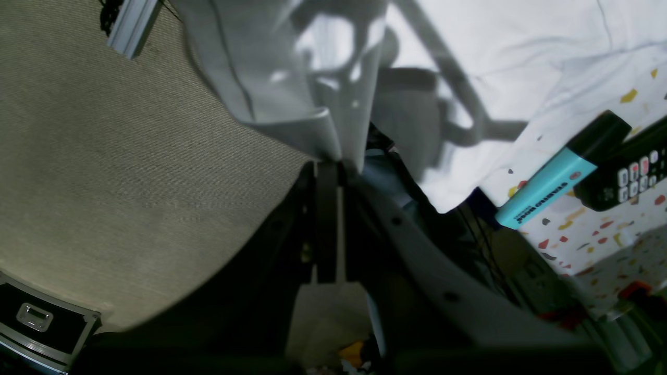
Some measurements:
Which of point 610,201 and point 571,233 is the camera farther from?
A. point 610,201
B. point 571,233
B. point 571,233
How far is point 610,201 away from point 513,184?
A. 12.2 centimeters
B. 6.9 centimeters
C. 2.3 centimeters
D. 4.0 centimeters
B. 6.9 centimeters
Length of the straight line joining point 443,175 and point 536,165?
A. 7.7 centimeters
B. 13.9 centimeters
C. 24.9 centimeters
A. 7.7 centimeters
Which is at a greater distance from the camera, point 513,184 or point 571,97?
A. point 513,184
B. point 571,97
A. point 513,184
Is it more than 50 centimeters from the camera to point 443,175?
A. No
B. Yes
A. No
Depth of point 446,174 from the viewer?
A. 34.9 centimeters
B. 21.1 centimeters
C. 12.8 centimeters
B. 21.1 centimeters
Tell me the distance from the viewpoint to point 536,165.
A. 22.1 centimeters
B. 12.9 centimeters
A. 22.1 centimeters
Quick check: how far is point 571,233 from point 571,97?
A. 5.4 centimeters
B. 9.2 centimeters
C. 25.9 centimeters
D. 15.4 centimeters
D. 15.4 centimeters
